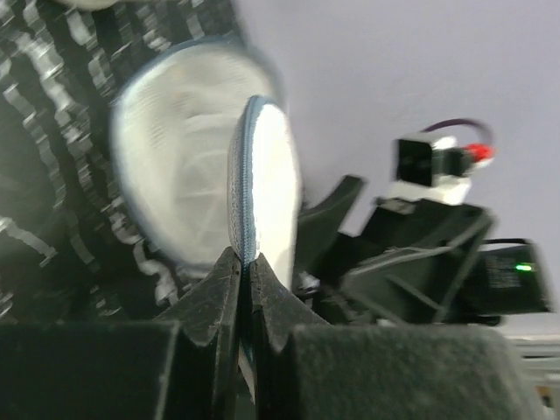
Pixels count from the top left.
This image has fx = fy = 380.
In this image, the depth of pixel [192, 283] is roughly 40.0 cm.
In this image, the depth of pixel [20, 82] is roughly 28.1 cm.
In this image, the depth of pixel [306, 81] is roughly 67.7 cm.
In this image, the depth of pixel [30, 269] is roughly 25.9 cm.
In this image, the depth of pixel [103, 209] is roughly 32.4 cm.
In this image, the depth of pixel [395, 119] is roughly 64.5 cm.
